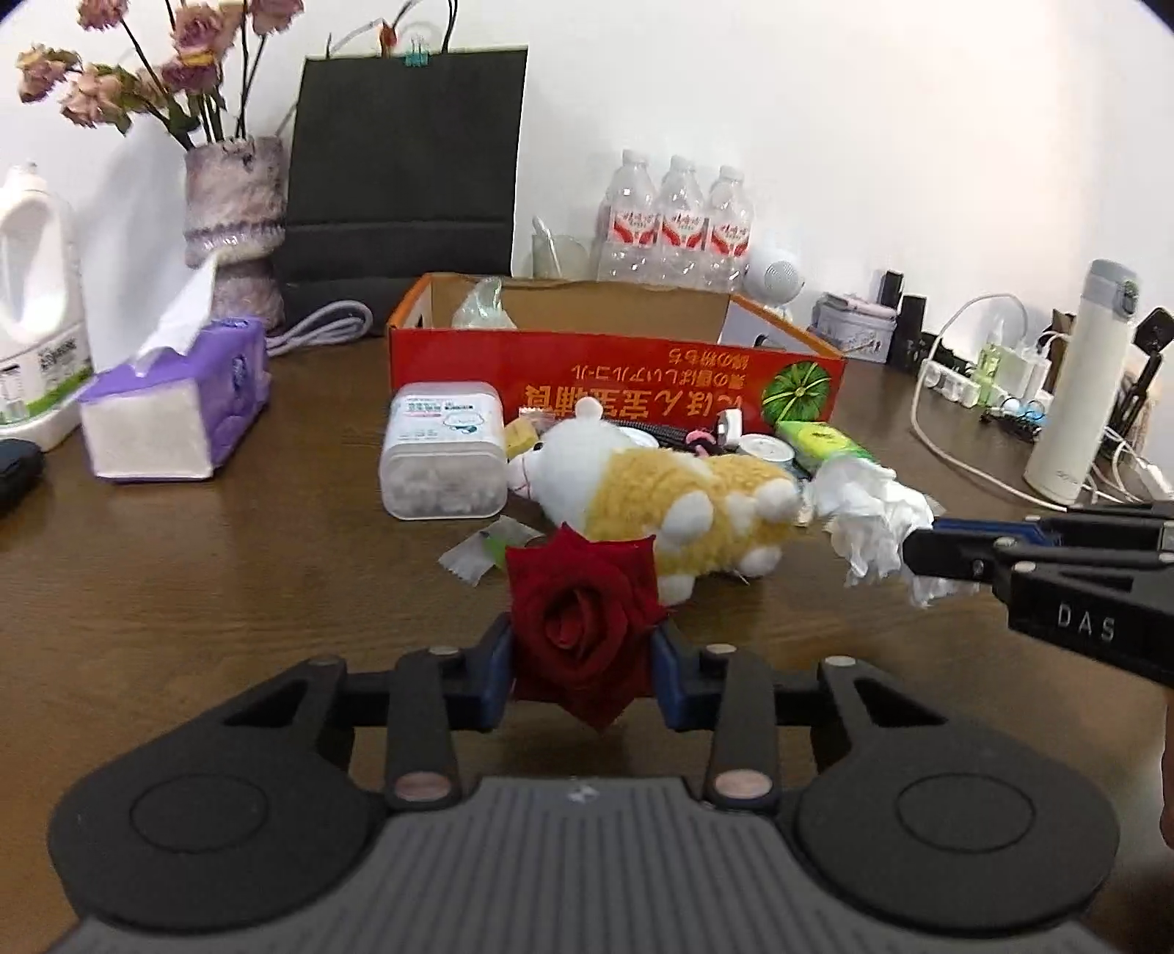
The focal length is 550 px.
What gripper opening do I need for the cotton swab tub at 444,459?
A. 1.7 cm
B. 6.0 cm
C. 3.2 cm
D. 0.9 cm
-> B.
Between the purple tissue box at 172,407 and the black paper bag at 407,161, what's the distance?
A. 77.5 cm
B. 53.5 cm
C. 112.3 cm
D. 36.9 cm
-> D.
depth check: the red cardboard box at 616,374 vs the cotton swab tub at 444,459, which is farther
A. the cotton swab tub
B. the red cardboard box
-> B.
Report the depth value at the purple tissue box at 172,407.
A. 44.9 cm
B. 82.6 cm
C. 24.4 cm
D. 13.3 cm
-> C.
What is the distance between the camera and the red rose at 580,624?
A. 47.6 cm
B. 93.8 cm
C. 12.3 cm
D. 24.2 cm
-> C.
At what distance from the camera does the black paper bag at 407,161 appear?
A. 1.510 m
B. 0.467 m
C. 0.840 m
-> B.
